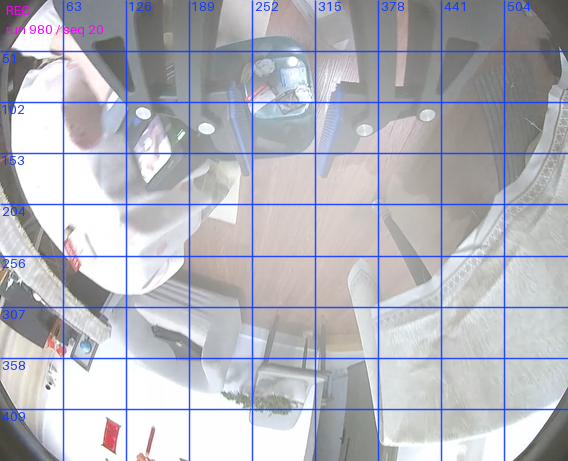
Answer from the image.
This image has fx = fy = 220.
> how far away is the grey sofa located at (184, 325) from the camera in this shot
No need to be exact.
94 centimeters.
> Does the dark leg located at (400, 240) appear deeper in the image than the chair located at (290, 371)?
Nope.
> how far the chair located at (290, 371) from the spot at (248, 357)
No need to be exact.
53 centimeters.
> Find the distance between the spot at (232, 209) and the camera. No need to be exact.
84 centimeters.
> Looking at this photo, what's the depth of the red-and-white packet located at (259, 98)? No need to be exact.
52 centimeters.
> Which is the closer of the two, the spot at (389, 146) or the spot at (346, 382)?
The spot at (389, 146).
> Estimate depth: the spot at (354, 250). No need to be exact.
90 centimeters.
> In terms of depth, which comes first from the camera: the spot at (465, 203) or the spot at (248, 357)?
The spot at (465, 203).
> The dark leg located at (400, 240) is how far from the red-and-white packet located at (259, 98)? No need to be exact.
56 centimeters.
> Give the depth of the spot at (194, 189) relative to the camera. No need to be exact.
36 centimeters.
